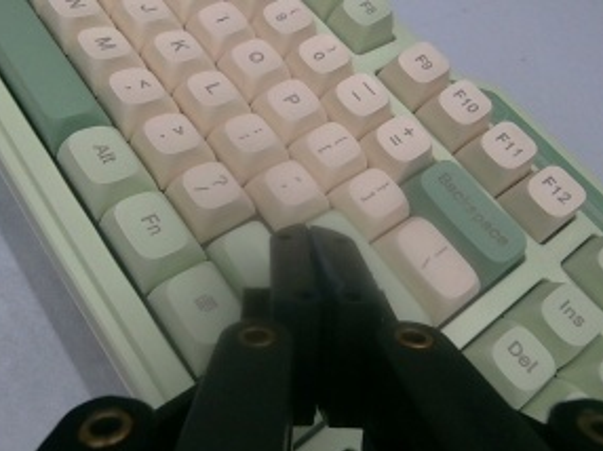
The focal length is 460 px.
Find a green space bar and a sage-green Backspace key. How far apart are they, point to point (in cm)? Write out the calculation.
Green space bar: at (53, 95), depth ≈ 12.1 cm
Sage-green Backspace key: at (450, 201), depth ≈ 12.6 cm
Offset across the image ≈ 11.0 cm
Depth offset = 12.6 - 12.1 = 0.5 cm
Straight-line distance = sqrt(offset across the image^2 + depth offset^2) = sqrt(11.0^2 + 0.5^2) = 11.0 cm
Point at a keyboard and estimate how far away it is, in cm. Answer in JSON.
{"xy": [195, 123], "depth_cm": 12.9}
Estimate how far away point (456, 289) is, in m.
0.12
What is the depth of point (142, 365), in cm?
10.1
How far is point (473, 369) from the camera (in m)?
0.06
